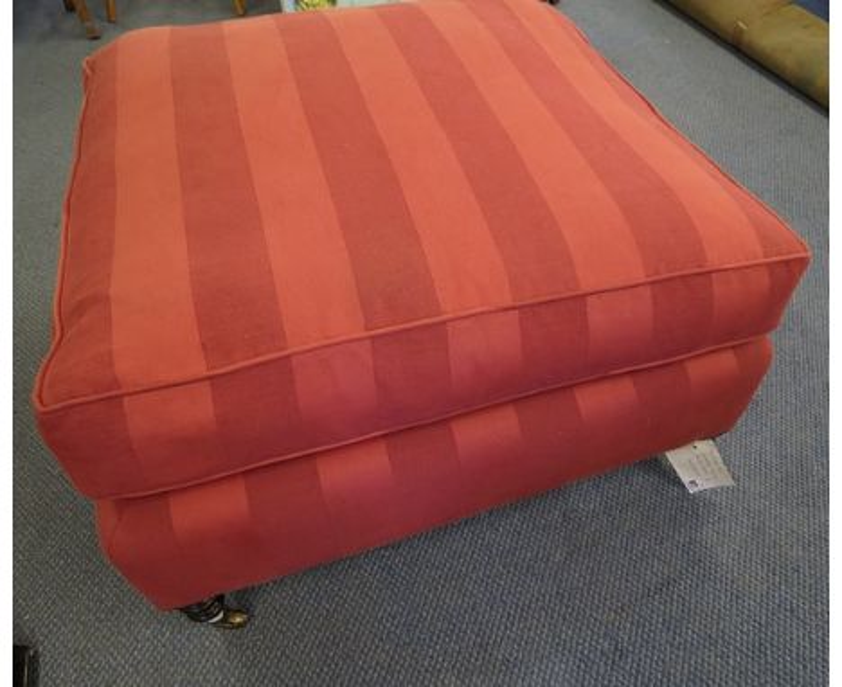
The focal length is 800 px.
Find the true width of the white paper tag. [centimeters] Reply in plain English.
Approximately 5.4 centimetres.
